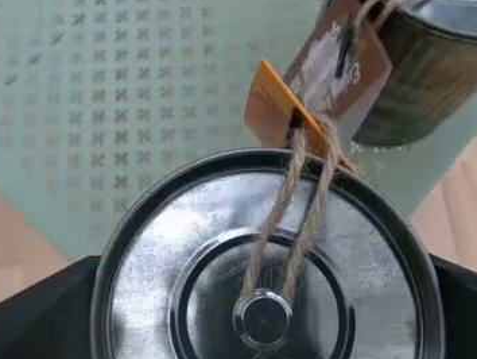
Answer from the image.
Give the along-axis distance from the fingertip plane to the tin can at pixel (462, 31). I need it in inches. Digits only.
1.6
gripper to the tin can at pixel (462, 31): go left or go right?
right
